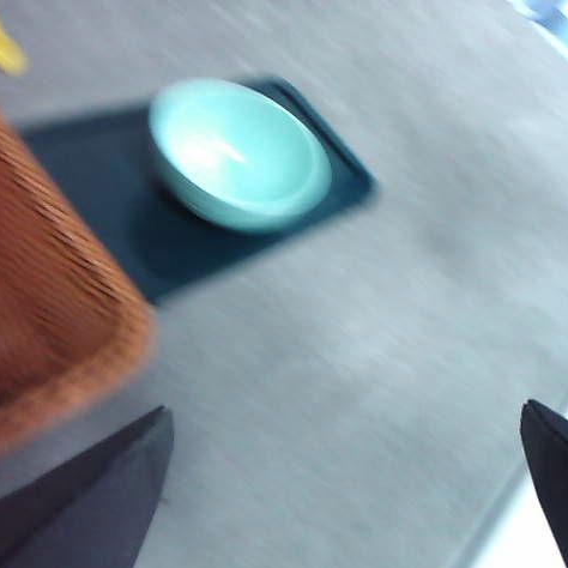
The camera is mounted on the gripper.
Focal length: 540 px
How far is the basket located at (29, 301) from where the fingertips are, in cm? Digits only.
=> 25.7
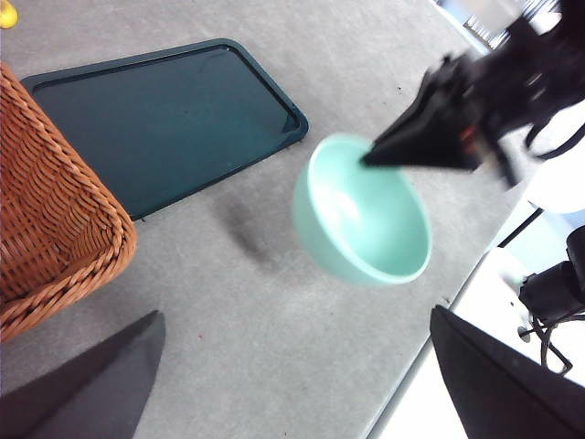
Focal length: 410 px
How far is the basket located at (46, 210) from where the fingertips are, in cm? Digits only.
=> 25.3
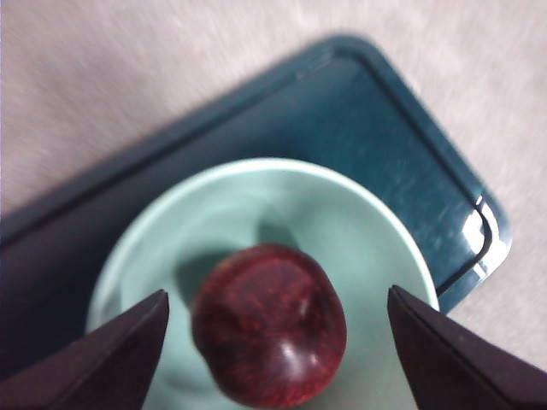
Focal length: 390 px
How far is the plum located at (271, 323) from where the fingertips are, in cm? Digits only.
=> 1.5
